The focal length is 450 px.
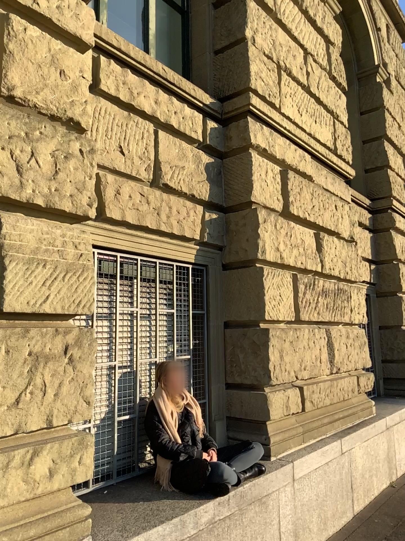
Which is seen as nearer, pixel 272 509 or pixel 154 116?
pixel 272 509

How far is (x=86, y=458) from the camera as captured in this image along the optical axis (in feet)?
6.85

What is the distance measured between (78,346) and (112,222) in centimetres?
104

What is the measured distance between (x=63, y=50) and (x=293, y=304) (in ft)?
8.76

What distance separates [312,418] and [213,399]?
940 mm

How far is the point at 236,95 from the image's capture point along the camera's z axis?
4016 mm

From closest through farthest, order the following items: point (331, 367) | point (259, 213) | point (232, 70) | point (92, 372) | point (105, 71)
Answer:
point (92, 372), point (105, 71), point (259, 213), point (232, 70), point (331, 367)

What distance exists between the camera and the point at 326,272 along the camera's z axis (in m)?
4.56

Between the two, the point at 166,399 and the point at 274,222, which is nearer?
the point at 166,399

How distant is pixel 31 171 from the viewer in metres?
2.09

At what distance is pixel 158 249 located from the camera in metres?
3.36

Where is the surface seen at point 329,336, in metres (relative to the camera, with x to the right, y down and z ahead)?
(1.26, 0.71, 4.44)

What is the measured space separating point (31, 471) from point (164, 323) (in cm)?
174

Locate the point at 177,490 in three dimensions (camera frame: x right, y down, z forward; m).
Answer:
(-0.15, 1.38, 2.75)

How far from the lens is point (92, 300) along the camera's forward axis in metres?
2.39

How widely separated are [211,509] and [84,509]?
0.81m

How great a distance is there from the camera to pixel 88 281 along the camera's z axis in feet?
7.42

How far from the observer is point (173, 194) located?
3.46m

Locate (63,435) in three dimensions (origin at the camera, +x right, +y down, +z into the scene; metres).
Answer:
(-0.62, 0.77, 2.02)

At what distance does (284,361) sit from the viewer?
3732 mm

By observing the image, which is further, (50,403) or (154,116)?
(154,116)

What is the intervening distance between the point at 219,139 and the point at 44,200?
2225 millimetres

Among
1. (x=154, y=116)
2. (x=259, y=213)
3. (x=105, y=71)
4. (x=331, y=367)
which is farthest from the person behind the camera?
(x=331, y=367)
